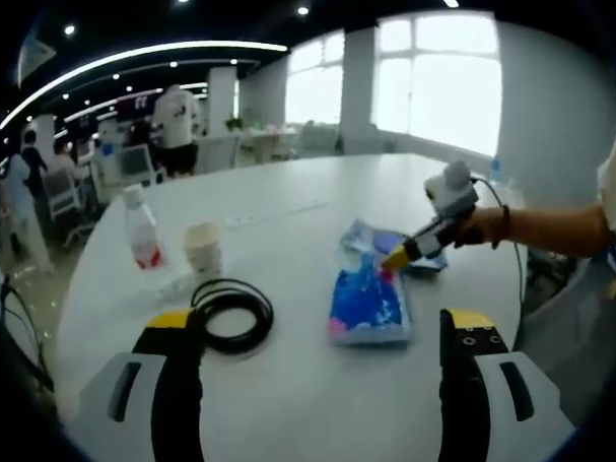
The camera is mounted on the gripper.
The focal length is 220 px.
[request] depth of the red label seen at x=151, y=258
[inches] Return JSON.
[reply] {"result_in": 9.4}
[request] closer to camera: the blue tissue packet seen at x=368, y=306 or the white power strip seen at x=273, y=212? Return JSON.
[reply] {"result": "blue tissue packet"}
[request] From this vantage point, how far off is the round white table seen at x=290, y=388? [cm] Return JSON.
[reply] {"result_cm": 18.3}
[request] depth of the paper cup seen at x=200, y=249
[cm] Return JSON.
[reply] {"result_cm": 27.5}
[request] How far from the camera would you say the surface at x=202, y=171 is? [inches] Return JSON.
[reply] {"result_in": 55.9}
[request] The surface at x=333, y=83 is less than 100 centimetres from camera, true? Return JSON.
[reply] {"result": false}
